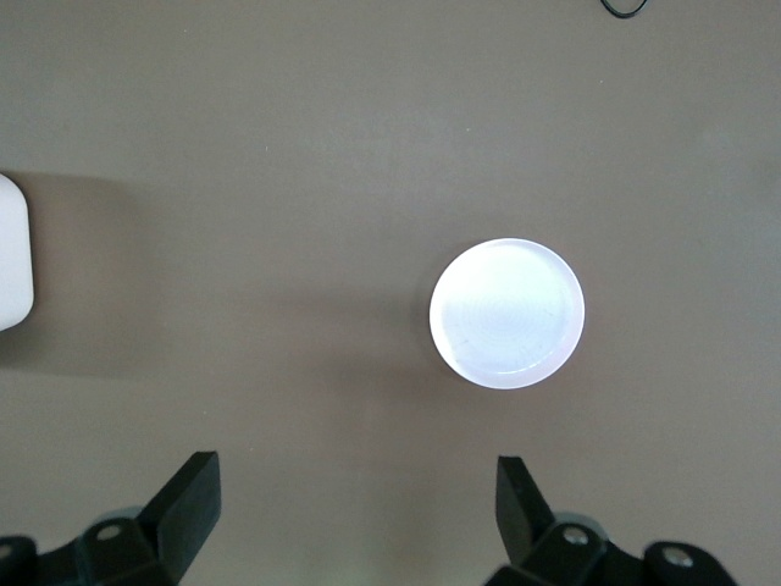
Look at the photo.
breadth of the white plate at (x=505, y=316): 7 inches
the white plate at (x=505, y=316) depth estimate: 23 inches
